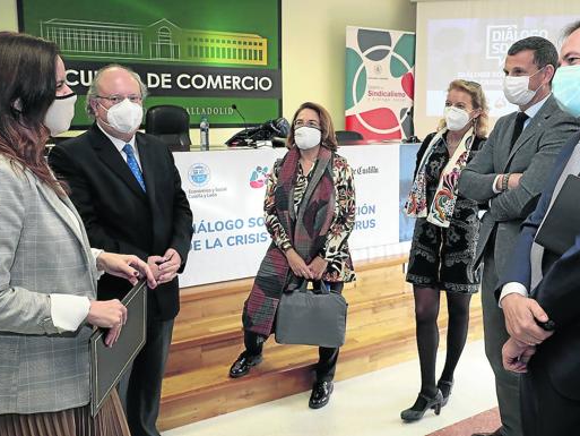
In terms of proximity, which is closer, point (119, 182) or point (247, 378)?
point (119, 182)

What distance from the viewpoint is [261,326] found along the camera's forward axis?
2.80 m

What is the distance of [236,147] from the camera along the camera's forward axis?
391 centimetres

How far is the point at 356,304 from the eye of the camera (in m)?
3.83

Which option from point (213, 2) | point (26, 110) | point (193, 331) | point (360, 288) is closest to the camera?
point (26, 110)

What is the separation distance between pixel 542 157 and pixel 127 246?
1.45 m

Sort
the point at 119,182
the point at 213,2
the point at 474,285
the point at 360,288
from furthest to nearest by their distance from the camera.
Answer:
1. the point at 213,2
2. the point at 360,288
3. the point at 474,285
4. the point at 119,182

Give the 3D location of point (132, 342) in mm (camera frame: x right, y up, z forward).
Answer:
(-411, -326, 1552)

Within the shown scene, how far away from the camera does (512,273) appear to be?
1.54 metres

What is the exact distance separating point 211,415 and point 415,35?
5.95m

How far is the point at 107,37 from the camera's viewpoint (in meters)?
5.87

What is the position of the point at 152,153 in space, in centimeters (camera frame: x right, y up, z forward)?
(-51, 24, 221)

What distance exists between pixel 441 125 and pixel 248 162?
130cm

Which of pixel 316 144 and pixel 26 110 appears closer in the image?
pixel 26 110

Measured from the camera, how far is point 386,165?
13.9ft

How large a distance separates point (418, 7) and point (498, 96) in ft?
4.86

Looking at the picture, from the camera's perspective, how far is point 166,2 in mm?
6170

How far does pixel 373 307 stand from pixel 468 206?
4.44 ft

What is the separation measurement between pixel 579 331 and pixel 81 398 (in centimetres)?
113

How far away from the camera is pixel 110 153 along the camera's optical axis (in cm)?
207

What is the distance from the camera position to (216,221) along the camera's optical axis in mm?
3607

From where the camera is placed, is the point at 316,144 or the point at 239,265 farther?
the point at 239,265

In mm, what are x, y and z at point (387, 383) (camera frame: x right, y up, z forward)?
(540, -916, 3267)
